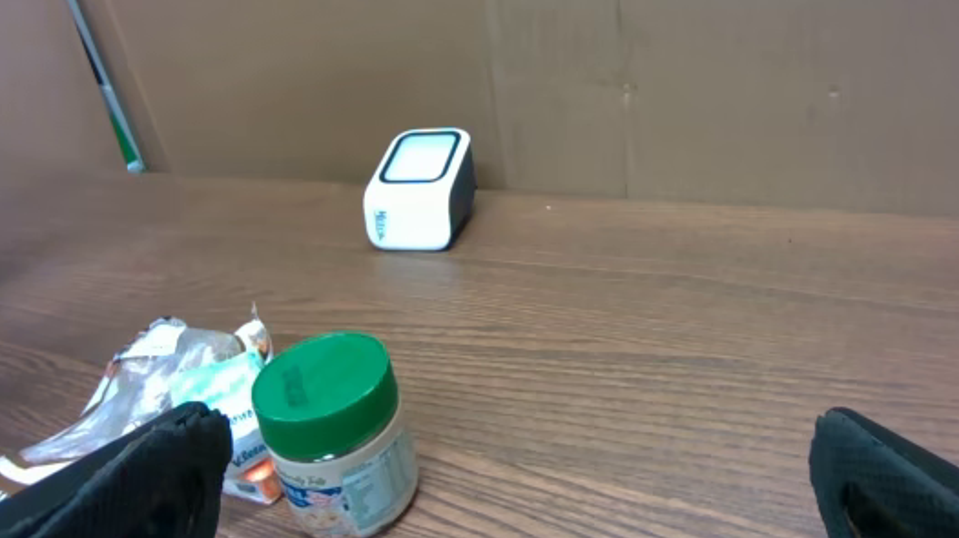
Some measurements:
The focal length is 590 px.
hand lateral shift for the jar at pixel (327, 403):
9.2 centimeters to the left
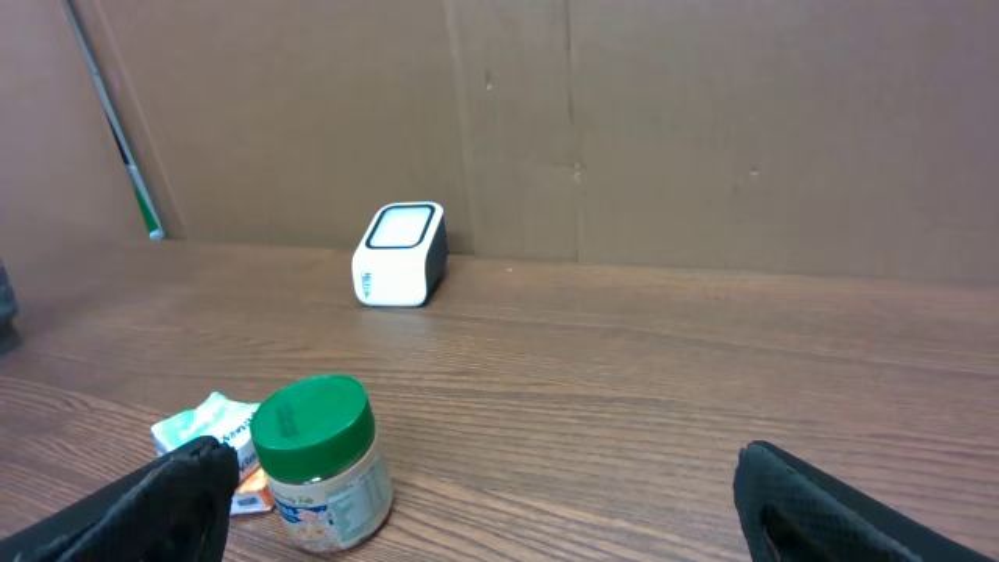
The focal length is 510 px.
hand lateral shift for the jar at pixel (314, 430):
9.8 centimeters to the left
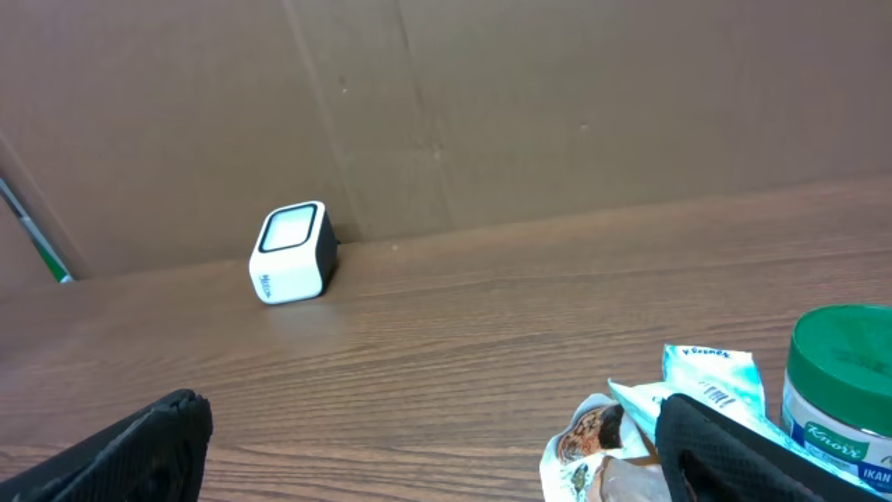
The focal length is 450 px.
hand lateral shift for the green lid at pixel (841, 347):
18.5 centimeters to the right
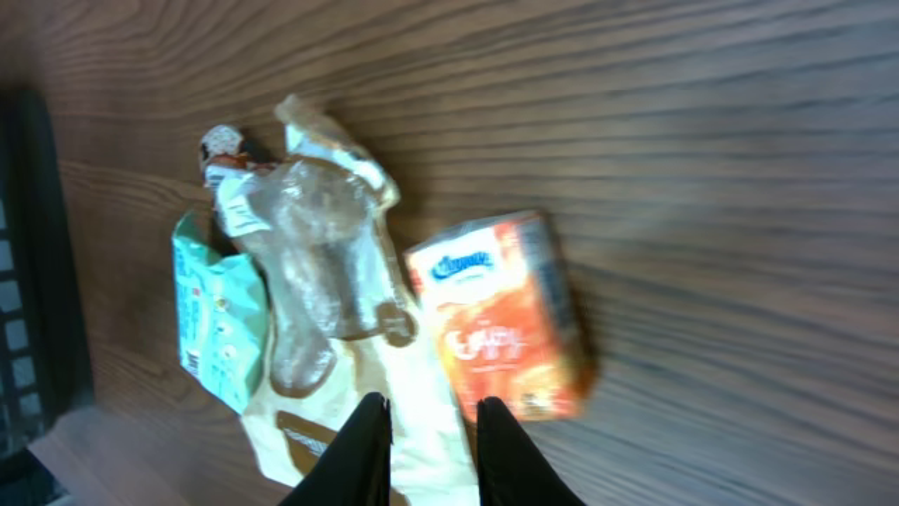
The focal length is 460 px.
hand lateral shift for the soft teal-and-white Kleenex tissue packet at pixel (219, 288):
12.4 centimeters to the left
